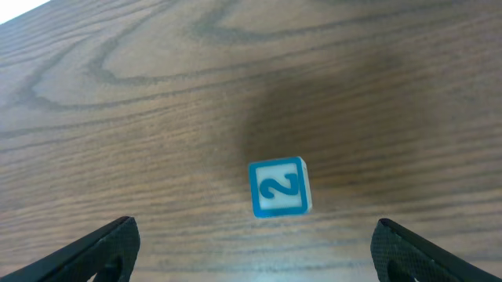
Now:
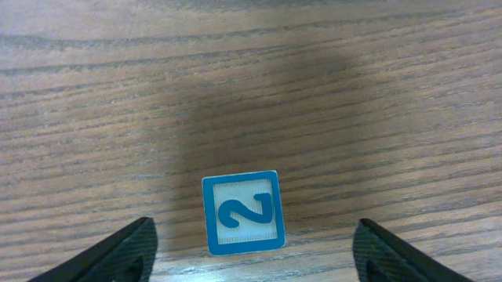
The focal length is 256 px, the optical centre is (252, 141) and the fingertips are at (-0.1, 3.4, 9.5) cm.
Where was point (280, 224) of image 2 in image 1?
[304, 196]
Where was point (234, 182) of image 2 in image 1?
[270, 165]
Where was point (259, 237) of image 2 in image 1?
[288, 205]
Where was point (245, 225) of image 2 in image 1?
[278, 197]
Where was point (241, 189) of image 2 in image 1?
[275, 171]
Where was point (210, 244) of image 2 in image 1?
[255, 209]
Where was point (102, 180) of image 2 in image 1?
[182, 173]
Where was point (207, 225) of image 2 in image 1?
[252, 196]
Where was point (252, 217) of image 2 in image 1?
[283, 191]
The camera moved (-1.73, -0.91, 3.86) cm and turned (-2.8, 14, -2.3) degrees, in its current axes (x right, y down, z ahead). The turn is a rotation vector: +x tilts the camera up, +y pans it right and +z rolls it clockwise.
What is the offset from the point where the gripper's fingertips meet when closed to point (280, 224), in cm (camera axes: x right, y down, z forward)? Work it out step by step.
In image 1: (304, 196)
Lens distortion: small
Corrected for the turn = (304, 196) rotated by (2.8, -14, 2.3) degrees = (239, 183)
Shift in x = 239 - 280 = -41 px
Pixels from centre = 239 - 252 = -13 px
Depth = (focal length * move right - pixels from centre * move ahead) / shift = (256 * (-1.73) - (-13) * 3.86) / (-41) = (-442.88 - (-50.18)) / (-41) = -392.7 / (-41) = 9.6 cm
Right of the camera = (x - centre x) * depth / focal length = (280 - 252) * 9.6 / 256 = 1.1 cm
Down from the camera = (y - centre y) * depth / focal length = (224 - 141) * 9.6 / 256 = 3.1 cm
Offset = (right, down, depth) - fingertips = (1.1, 3.1, 9.6) - (-0.1, 3.4, 9.5) = (1.2, -0.3, 0.1) cm
Would closing now pinch that exact spot? yes
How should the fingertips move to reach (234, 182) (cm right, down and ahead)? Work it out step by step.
In image 1: (270, 165)
Lens distortion: small
Corrected for the turn = (270, 165) rotated by (2.8, -14, 2.3) degrees = (206, 152)
Shift in y = 152 - 182 = -30 px
Pixels from centre = 152 - 141 = 11 px
Depth = (focal length * move down - pixels from centre * move ahead) / shift = (256 * (-0.91) - 11 * 3.86) / (-30) = (-232.96 - 42.46) / (-30) = -275.42 / (-30) = 9.2 cm
Right of the camera = (x - centre x) * depth / focal length = (234 - 252) * 9.2 / 256 = -0.6 cm
Down from the camera = (y - centre y) * depth / focal length = (182 - 141) * 9.2 / 256 = 1.5 cm
Offset = (right, down, depth) - fingertips = (-0.6, 1.5, 9.2) - (-0.1, 3.4, 9.5) = (-0.5, -1.9, -0.3) cm
Would closing now pinch that exact spot? no
